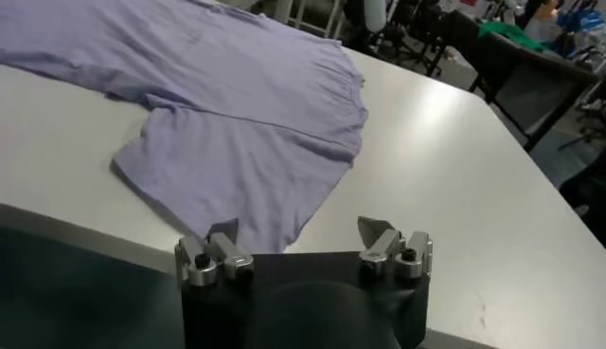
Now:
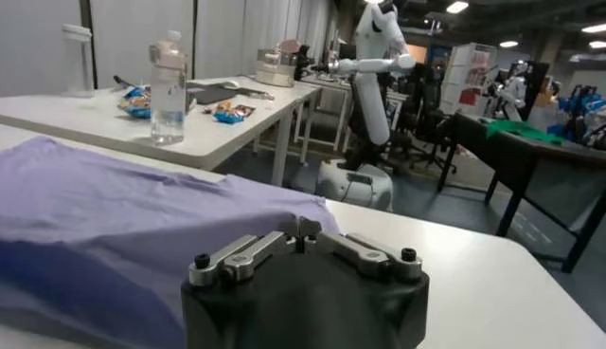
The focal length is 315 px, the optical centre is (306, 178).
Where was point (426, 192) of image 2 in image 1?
hidden
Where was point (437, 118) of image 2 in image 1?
[435, 14]
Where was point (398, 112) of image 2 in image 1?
[396, 2]
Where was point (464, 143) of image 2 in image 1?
[454, 44]
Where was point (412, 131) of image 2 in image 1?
[406, 26]
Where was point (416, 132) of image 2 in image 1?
[409, 28]
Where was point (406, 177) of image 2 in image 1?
hidden
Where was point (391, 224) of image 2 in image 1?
[391, 69]
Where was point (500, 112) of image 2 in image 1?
[497, 18]
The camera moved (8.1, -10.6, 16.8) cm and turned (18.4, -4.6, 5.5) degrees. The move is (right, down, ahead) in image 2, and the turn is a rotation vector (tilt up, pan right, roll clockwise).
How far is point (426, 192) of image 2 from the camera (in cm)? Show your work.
Match in image 1: hidden, so can't triangulate
Estimated depth ~ 302.0 cm
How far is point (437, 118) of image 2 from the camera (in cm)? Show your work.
Match in image 1: (435, 14)
Lens distortion: small
With the camera's turn undone = (435, 14) rotated by (-18.4, 4.6, -5.5) degrees = (439, 113)
Parallax in y = 113 - 118 = -5 px, too small to triangulate
Estimated depth ~ 358.1 cm
